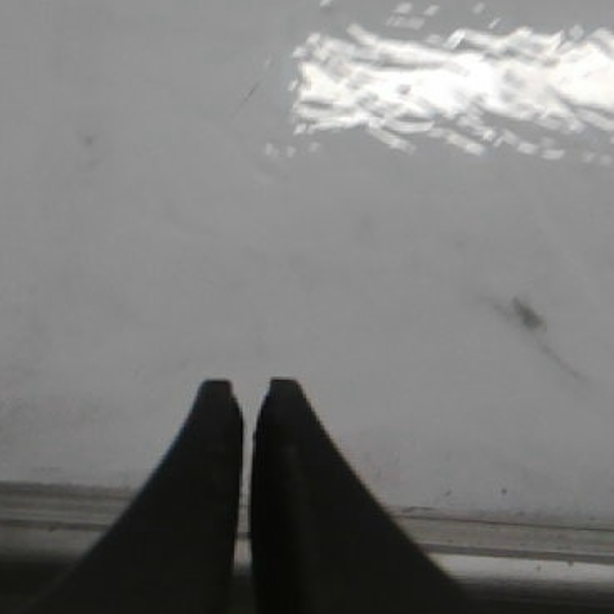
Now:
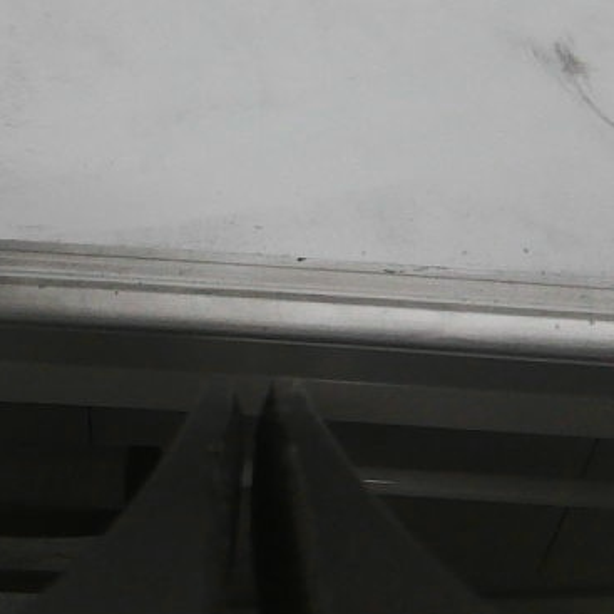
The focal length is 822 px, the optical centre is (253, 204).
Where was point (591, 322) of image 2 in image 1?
[570, 563]
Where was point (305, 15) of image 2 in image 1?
[294, 274]
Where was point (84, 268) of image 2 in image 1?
[91, 510]
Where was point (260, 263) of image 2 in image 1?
hidden
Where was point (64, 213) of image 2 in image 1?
[75, 456]
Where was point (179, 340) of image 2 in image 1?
hidden
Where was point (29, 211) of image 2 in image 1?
[43, 455]
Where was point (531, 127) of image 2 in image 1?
[498, 374]
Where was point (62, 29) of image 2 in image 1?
[83, 286]
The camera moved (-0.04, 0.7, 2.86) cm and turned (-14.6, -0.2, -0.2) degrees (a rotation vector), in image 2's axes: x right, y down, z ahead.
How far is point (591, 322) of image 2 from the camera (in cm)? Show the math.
In image 1: (570, 563)
Lens distortion: small
Without the rotation = (570, 563) rotated by (14.6, 0.2, 0.2) degrees = (549, 335)
Parallax in x = 549 − 591 = -42 px
Pixels from centre = 549 − 253 = 296 px
Depth = (focal length × move right − pixels from centre × move ahead) ÷ parallax = (822 × (-0.04) − 296 × 2.86) ÷ (-42) = (-32.88 − 846.56) ÷ (-42) = -879.44 ÷ (-42) = 20.9 cm
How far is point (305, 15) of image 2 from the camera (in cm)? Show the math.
In image 1: (294, 274)
Lens distortion: small
Without the rotation = (294, 274) rotated by (14.6, 0.2, 0.2) degrees = (297, 63)
Parallax in y = 63 − 15 = 48 px
Pixels from centre = 63 − 204 = -141 px
Depth = (focal length × move down − pixels from centre × move ahead) ÷ parallax = (822 × 0.7 − (-141) × 2.86) ÷ 48 = (575.4 − (-403.26)) ÷ 48 = 978.66 ÷ 48 = 20.4 cm
